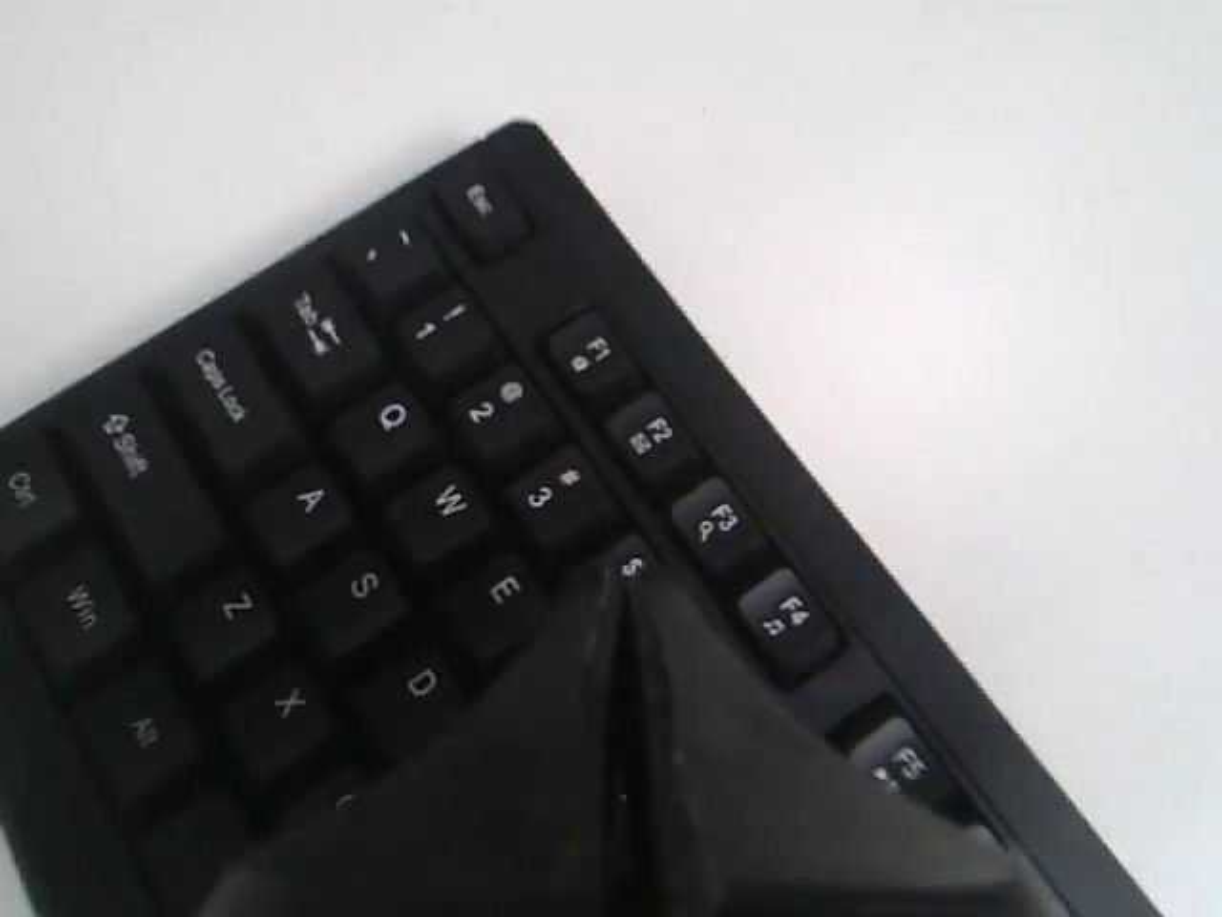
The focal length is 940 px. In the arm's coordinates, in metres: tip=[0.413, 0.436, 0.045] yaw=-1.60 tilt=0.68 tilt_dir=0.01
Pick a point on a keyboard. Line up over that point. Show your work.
Keyboard: at (298, 520)
Spot straight below the gripper: (619, 698)
Error right in the picture ≈ -0.055 m
Error up in the picture ≈ 0.027 m
Picture right, in the arm's axes = (cos(yaw), sin(yaw)) = (cos(-1.60), sin(-1.60)) = (-0.029, -1.000)
Picture up, in the arm's axes = (-sin(yaw), cos(yaw)) = (1.000, -0.029)
Move = error right × picture right + error up × picture up = -0.055 × (-0.029, -1.000) + 0.027 × (1.000, -0.029) = (0.029, 0.054) m
New position = tip + move = (0.413, 0.436) + (0.029, 0.054) = (0.442, 0.490) m
Length of the move = √(0.029² + 0.054²) = 0.061 m
Already lined up (within 0.02 m)? 0.061 ≥ 0.02, so no
